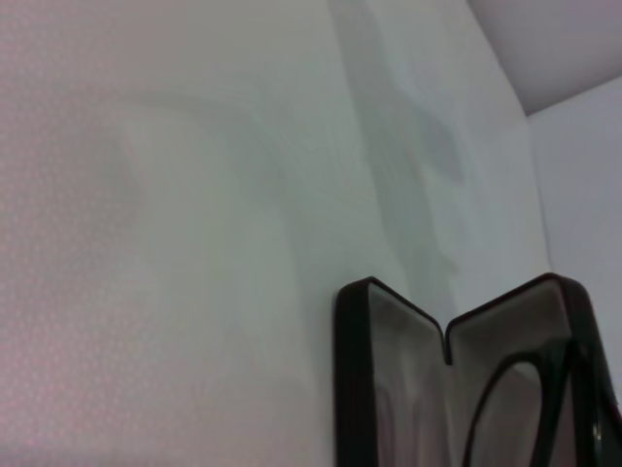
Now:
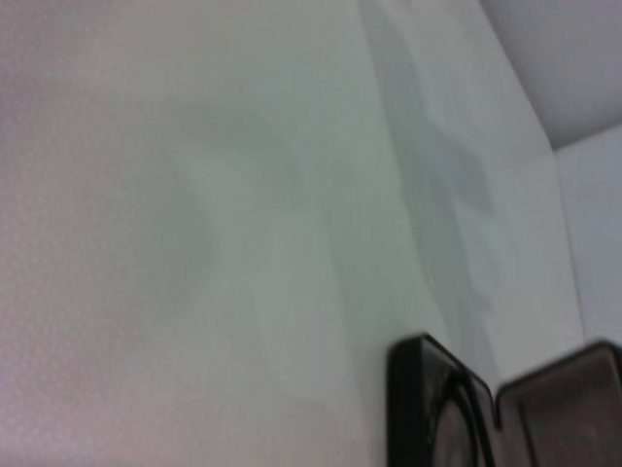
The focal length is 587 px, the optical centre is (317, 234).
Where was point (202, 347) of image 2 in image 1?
[120, 277]
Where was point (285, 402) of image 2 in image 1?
[217, 337]
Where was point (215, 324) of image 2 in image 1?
[136, 255]
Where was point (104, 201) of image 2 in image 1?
[4, 121]
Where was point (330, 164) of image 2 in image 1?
[274, 106]
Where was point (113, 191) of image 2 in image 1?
[14, 110]
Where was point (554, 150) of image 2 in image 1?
[527, 115]
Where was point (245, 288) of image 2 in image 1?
[172, 222]
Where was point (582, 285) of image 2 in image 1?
[553, 247]
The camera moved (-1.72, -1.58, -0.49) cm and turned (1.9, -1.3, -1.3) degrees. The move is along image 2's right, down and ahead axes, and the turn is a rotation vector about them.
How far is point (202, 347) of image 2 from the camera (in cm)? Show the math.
In image 1: (120, 277)
Lens distortion: small
With the camera's turn undone = (120, 277) rotated by (-1.9, 1.3, 1.3) degrees = (133, 292)
Shift in x = 133 - 202 = -69 px
Pixels from centre = 133 - 317 = -184 px
Depth = (focal length * move right - pixels from centre * move ahead) / shift = (587 * (-1.72) - (-184) * (-0.49)) / (-69) = (-1009.64 - 90.16) / (-69) = -1099.8 / (-69) = 15.9 cm
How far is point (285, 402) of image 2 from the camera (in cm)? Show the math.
In image 1: (217, 337)
Lens distortion: small
With the camera's turn undone = (217, 337) rotated by (-1.9, 1.3, 1.3) degrees = (228, 355)
Shift in x = 228 - 285 = -57 px
Pixels from centre = 228 - 317 = -89 px
Depth = (focal length * move right - pixels from centre * move ahead) / shift = (587 * (-1.72) - (-89) * (-0.49)) / (-57) = (-1009.64 - 43.61) / (-57) = -1053.25 / (-57) = 18.5 cm
